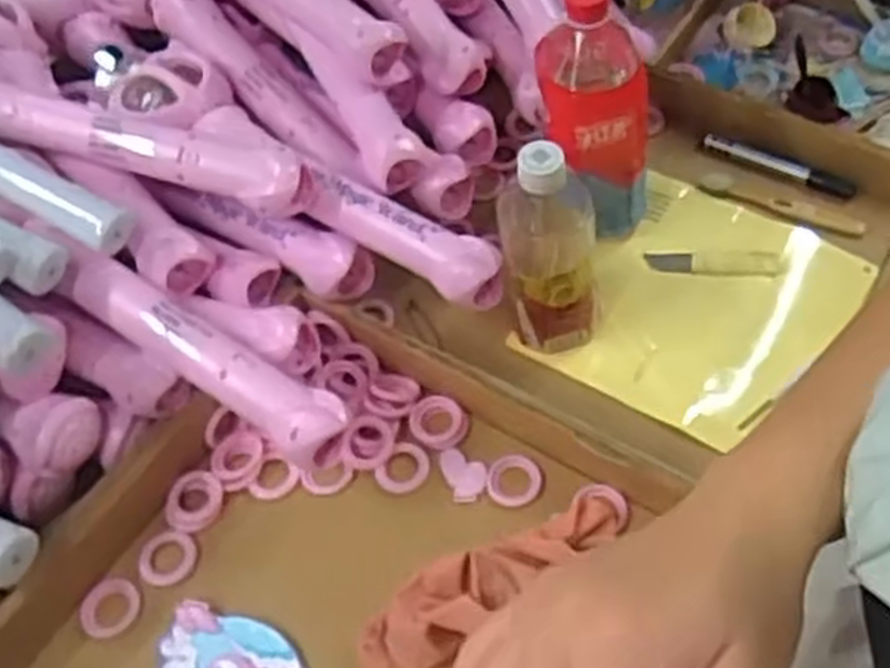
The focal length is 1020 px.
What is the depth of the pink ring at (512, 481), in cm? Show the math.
Endpoints: (486, 481), (545, 481)
Physical span ~ 4.1 cm
Span in the image = 545 - 486 = 59 px
Distance = focal length * physical span / span in the image = 1020 * 4.1 / 59 = 70.9 cm
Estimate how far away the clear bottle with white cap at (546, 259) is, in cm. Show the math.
Endpoints: (536, 139), (559, 351)
Physical span ~ 15.0 cm
Span in the image = sqrt((559 - 536)**2 + (351 - 139)**2) = 213 px
Distance = focal length * physical span / span in the image = 1020 * 15.0 / 213 = 71.8 cm
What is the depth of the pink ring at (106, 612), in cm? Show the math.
Endpoints: (109, 576), (109, 640)
Physical span ~ 4.2 cm
Span in the image = 640 - 576 = 64 px
Distance = focal length * physical span / span in the image = 1020 * 4.2 / 64 = 66.9 cm
